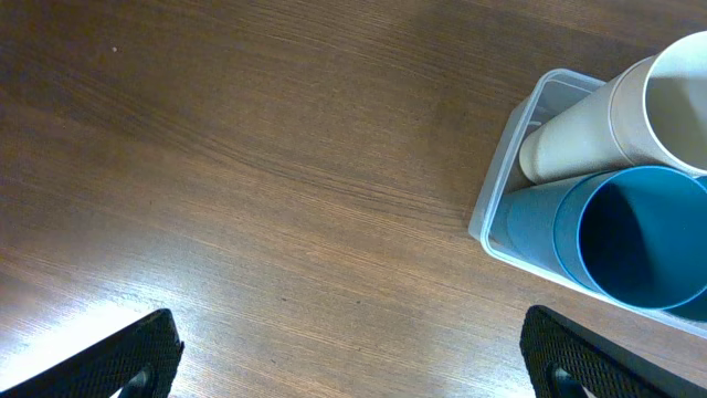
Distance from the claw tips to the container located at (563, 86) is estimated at 33.5 cm.
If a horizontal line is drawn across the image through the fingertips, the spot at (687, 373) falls below it.
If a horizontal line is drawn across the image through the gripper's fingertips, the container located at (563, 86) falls above it.
